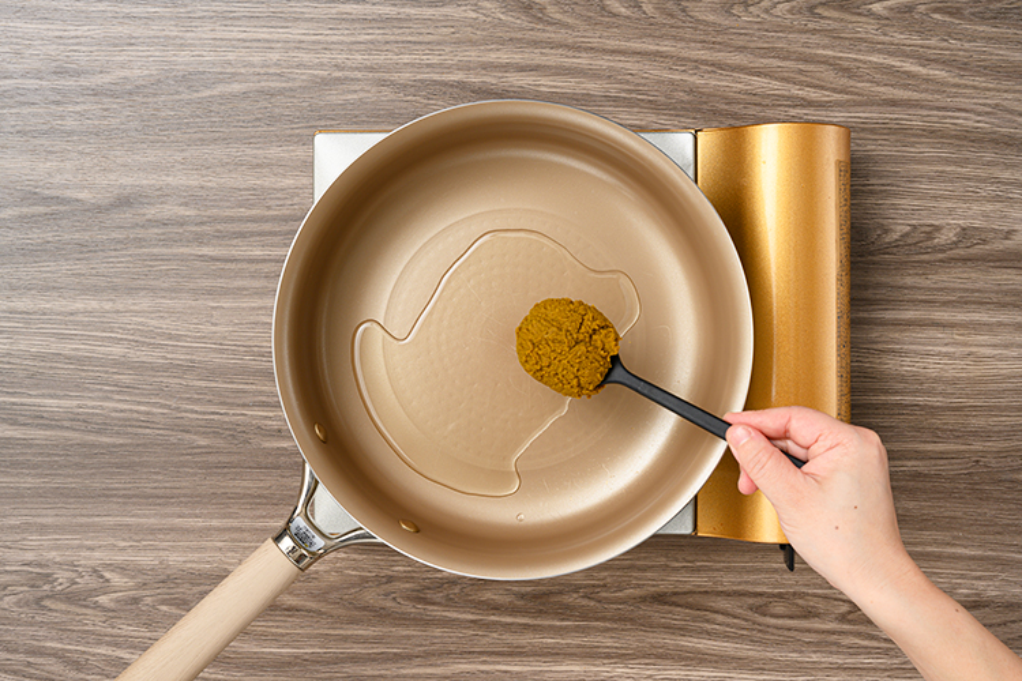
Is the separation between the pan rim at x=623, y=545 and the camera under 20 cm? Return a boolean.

false

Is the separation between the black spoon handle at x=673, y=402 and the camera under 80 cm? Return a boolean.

true

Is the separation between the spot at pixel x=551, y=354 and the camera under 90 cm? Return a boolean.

true

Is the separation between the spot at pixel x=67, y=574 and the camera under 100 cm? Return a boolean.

true

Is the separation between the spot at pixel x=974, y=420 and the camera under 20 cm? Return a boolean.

false

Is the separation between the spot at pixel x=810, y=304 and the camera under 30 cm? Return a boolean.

false

